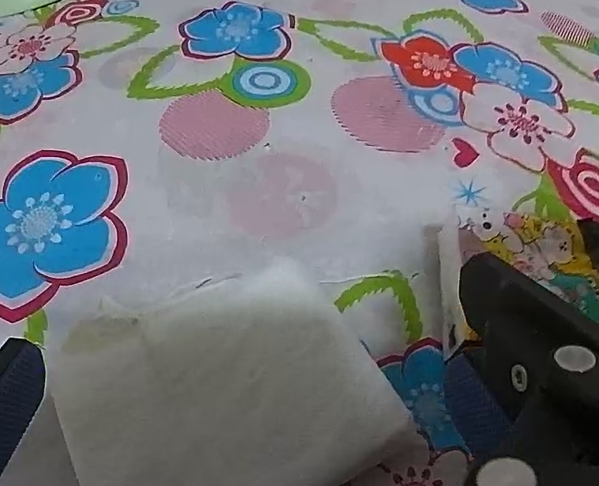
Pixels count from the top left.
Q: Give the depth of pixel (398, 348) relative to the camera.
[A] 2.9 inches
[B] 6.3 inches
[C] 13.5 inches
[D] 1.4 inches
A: [B] 6.3 inches
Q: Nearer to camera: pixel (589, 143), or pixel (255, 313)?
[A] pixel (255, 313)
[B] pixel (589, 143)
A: [A] pixel (255, 313)
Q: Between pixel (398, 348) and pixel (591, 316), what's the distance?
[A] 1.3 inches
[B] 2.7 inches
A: [B] 2.7 inches
